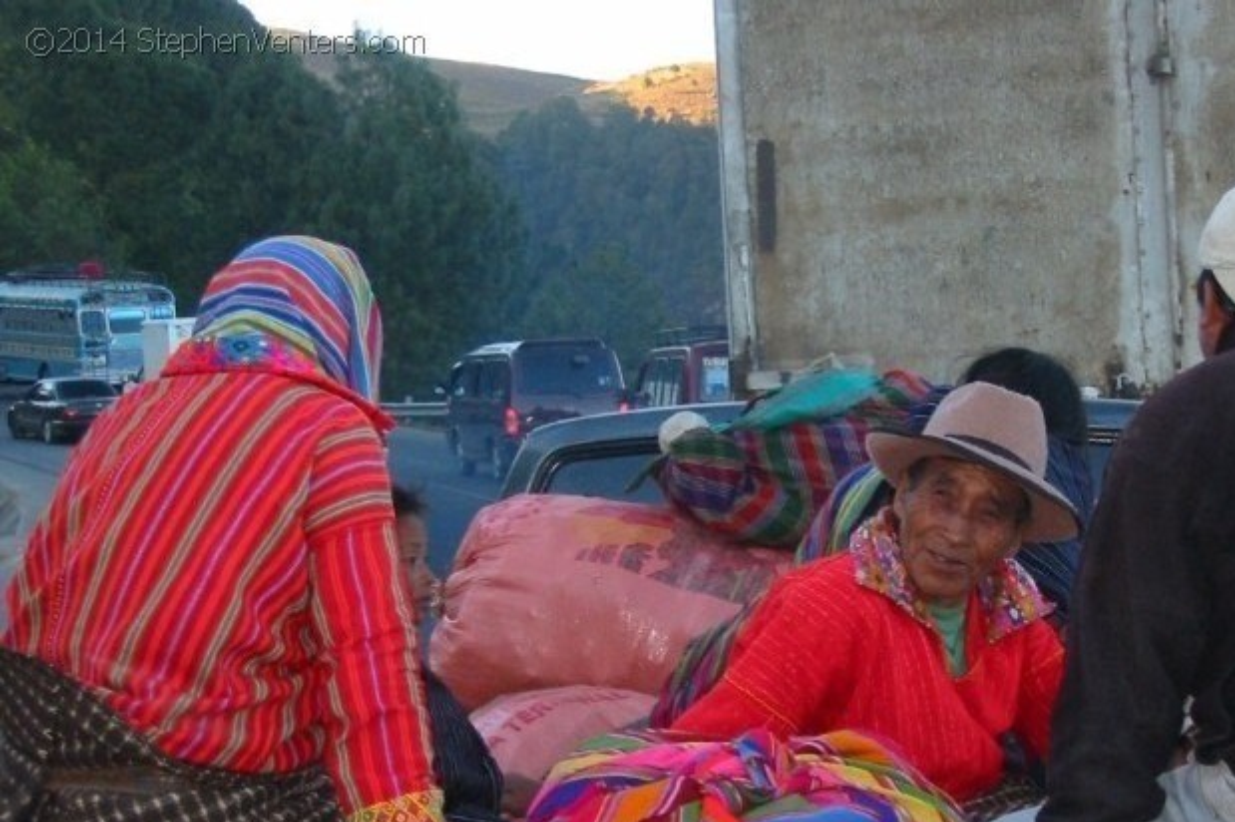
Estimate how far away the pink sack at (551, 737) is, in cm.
436.3
